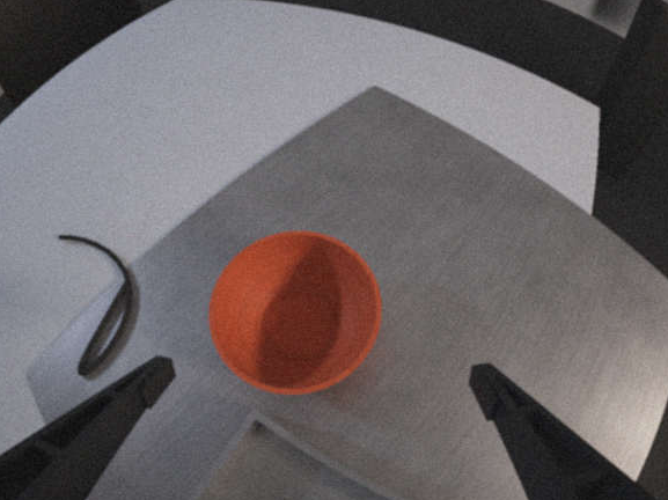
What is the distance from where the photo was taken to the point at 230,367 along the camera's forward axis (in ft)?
0.58

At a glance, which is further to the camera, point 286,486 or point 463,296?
point 463,296

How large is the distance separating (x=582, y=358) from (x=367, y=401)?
0.538 ft

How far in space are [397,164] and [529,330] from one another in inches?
7.04

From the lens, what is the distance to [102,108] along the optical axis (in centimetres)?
39.5

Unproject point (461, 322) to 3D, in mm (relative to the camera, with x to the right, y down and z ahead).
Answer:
(88, 50, 225)

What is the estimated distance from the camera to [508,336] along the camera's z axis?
21.7 centimetres

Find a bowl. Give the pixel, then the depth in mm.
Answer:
(295,313), 230 mm

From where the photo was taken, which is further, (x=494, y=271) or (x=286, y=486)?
(x=494, y=271)

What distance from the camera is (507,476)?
0.17 m

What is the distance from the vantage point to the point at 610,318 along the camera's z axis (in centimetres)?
21.5

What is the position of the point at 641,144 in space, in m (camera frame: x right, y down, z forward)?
(1.371, -0.474, 1.065)

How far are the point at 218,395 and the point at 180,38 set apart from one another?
0.58 m

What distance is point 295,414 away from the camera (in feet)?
0.66

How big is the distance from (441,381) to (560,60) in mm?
2731

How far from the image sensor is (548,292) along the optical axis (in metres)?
0.23

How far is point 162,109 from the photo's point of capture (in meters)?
0.37
